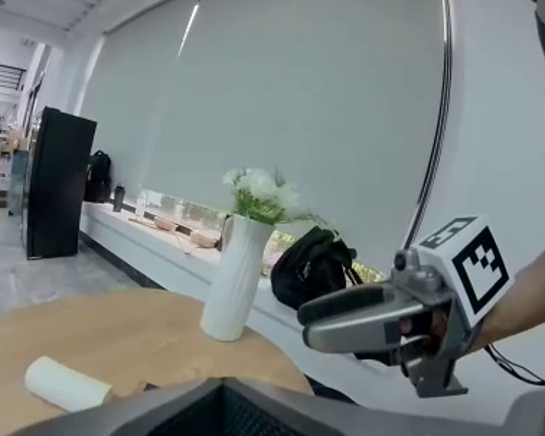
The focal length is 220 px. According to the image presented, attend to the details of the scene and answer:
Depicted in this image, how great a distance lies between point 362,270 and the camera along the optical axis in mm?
1027

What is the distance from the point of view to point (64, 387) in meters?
0.111

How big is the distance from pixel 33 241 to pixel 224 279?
1589 millimetres

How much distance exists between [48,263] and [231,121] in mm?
1557

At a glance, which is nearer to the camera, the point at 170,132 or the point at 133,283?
the point at 133,283

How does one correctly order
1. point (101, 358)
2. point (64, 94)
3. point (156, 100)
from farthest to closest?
point (64, 94) → point (156, 100) → point (101, 358)

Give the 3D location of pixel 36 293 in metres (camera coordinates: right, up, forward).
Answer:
(-1.224, -0.329, 0.673)

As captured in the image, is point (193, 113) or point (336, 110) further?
point (193, 113)

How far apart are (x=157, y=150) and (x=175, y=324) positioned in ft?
4.899

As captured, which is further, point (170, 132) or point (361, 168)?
point (170, 132)

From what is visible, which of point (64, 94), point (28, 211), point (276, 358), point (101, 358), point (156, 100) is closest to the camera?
point (101, 358)

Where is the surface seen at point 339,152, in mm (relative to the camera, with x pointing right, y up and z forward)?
(328, 323, 1100)

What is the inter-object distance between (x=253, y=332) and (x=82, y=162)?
160.9cm

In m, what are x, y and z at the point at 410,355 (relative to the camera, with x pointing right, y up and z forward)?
(0.135, -0.117, 0.167)

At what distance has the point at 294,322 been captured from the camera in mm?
851

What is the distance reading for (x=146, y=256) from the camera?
3.900 feet

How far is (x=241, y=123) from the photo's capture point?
1.272 meters

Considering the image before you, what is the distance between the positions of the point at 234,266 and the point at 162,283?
3.314 feet

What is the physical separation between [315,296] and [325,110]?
2.994 feet

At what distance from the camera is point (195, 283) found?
104.2 centimetres

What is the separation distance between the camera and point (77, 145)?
1112 mm

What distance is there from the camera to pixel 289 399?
2.82 inches

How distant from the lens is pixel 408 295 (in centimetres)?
17.8
